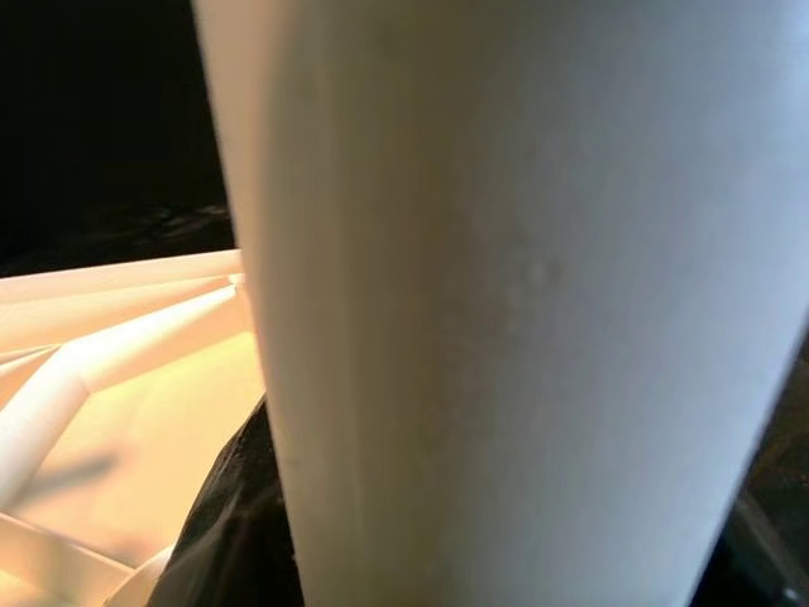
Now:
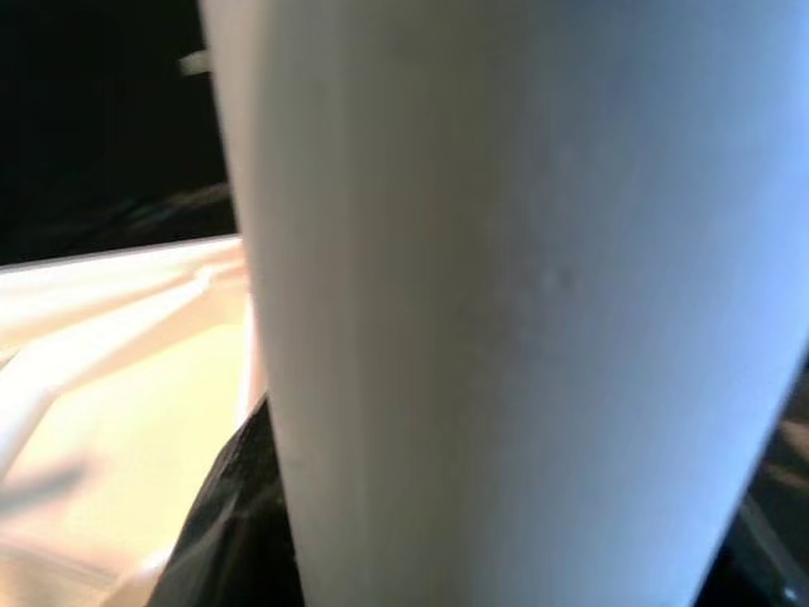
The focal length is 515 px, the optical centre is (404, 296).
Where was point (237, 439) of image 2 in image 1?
on the gripper
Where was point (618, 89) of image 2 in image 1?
out of view
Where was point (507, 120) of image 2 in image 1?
out of view
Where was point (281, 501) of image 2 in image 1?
on the gripper
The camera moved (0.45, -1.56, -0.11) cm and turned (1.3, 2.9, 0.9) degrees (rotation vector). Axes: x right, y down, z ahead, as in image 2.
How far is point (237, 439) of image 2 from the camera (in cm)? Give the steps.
Same point in image 1: it moves with the camera, so can't triangulate
Depth ≈ 7.0 cm
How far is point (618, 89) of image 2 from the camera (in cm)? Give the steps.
Same point in image 1: out of view, so can't triangulate
Depth ≈ 3.9 cm
